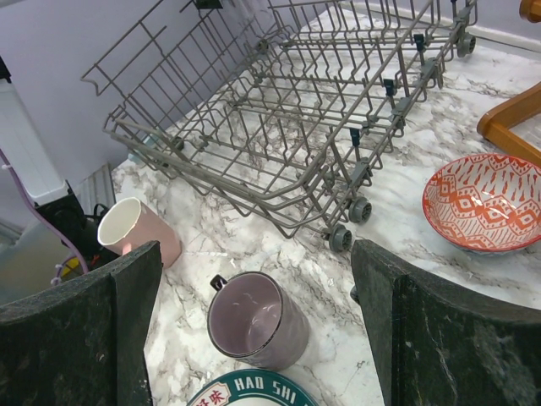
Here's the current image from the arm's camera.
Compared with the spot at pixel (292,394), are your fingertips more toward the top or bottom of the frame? Top.
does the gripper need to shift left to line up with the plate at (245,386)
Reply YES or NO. YES.
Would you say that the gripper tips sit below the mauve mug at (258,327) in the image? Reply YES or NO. NO.
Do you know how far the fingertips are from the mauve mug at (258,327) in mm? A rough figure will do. 296
